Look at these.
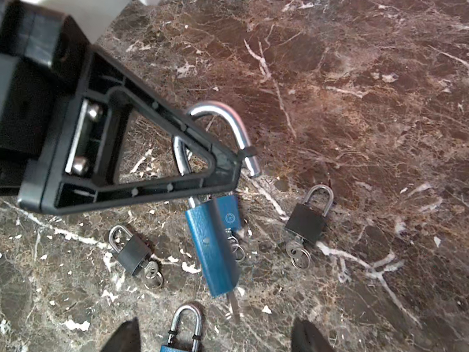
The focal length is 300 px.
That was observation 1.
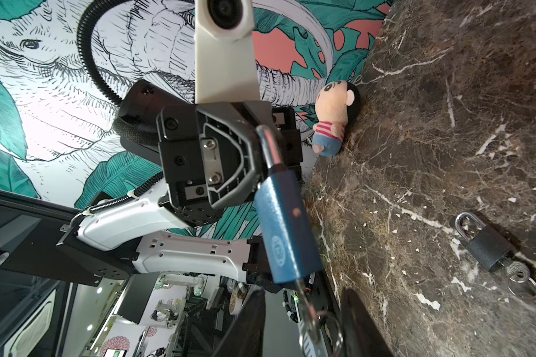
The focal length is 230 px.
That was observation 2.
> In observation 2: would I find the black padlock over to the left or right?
Right.
